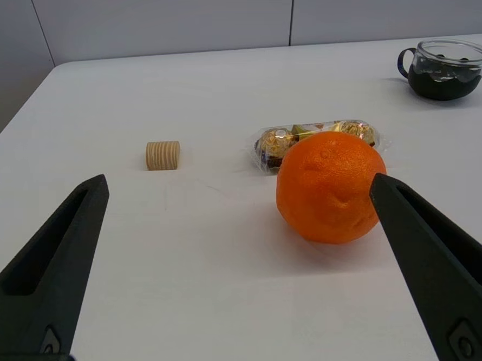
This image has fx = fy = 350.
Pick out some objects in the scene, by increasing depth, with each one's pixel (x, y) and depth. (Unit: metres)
orange fruit: [324, 180]; 0.215 m
wrapped candy package: [270, 145]; 0.318 m
small wooden cylinder: [161, 155]; 0.340 m
black object: [434, 79]; 0.395 m

